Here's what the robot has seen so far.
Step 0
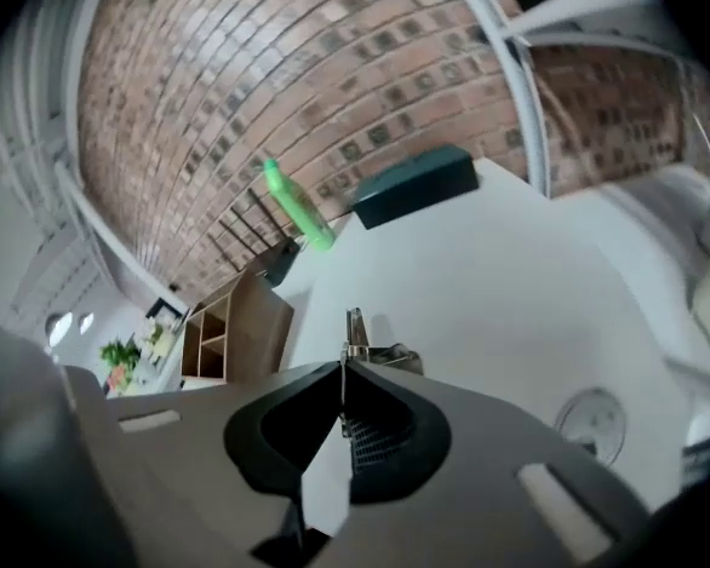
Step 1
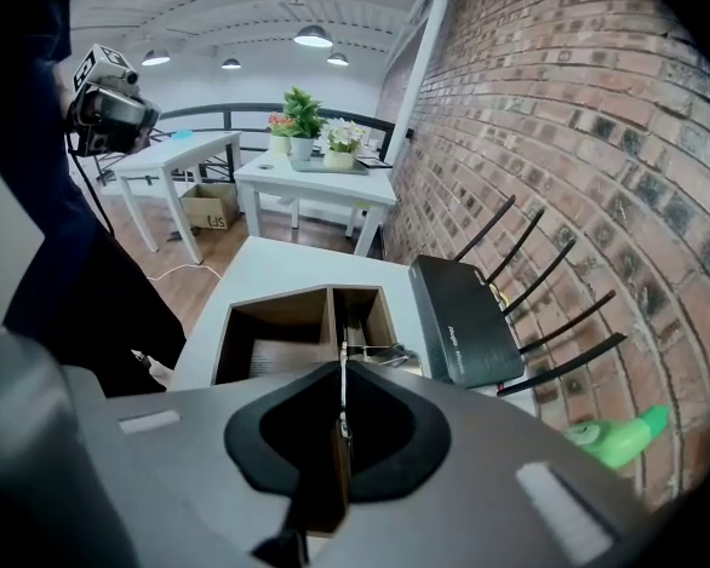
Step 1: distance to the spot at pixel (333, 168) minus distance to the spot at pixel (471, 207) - 4 inches
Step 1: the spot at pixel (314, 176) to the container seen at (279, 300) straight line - 23 inches
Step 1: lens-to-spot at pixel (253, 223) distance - 26 inches
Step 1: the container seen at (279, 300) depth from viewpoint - 7 inches
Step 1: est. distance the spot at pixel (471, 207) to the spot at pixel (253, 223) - 32 inches
